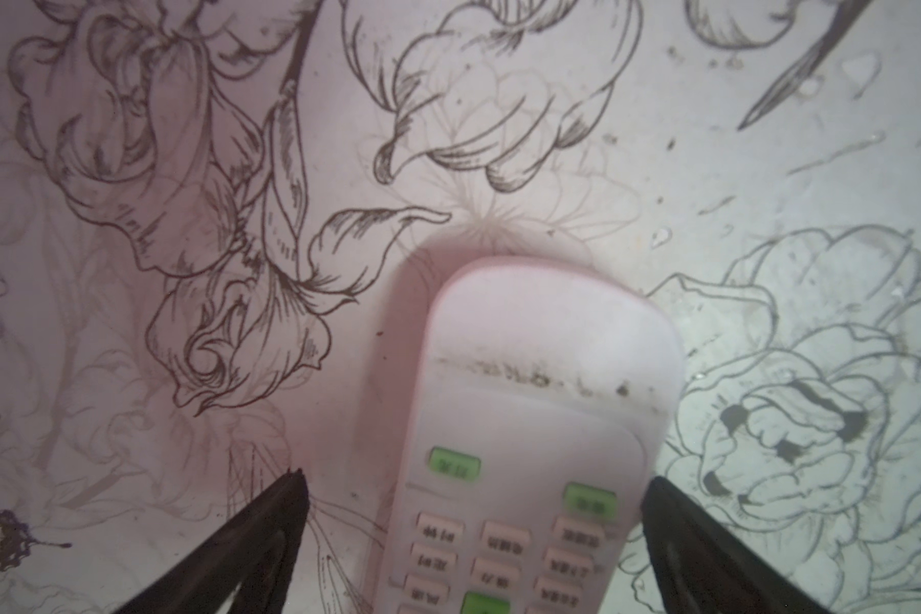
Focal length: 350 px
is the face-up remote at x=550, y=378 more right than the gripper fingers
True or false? True.
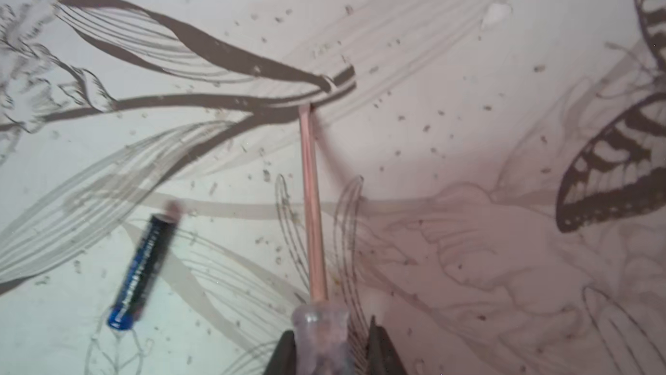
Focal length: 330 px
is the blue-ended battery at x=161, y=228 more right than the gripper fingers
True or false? False.
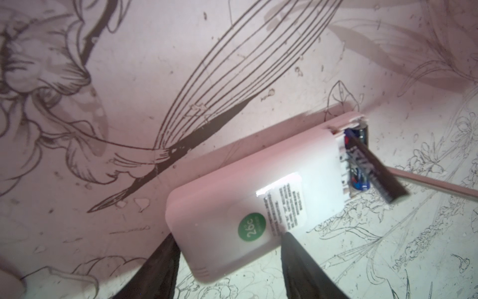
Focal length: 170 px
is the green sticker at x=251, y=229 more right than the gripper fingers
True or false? True.
